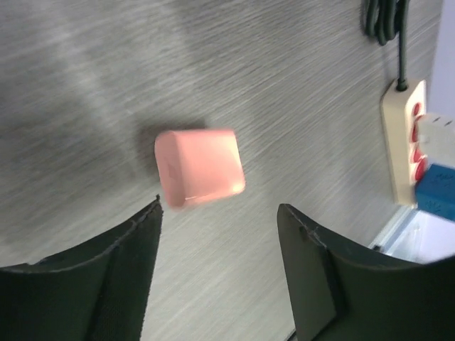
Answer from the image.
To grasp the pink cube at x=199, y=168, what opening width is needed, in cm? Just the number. 4.9
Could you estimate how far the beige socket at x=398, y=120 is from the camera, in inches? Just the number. 13.2
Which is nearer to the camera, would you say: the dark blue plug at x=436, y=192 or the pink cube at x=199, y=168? pink cube
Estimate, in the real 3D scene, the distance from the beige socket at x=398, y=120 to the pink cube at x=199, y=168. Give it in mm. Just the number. 292
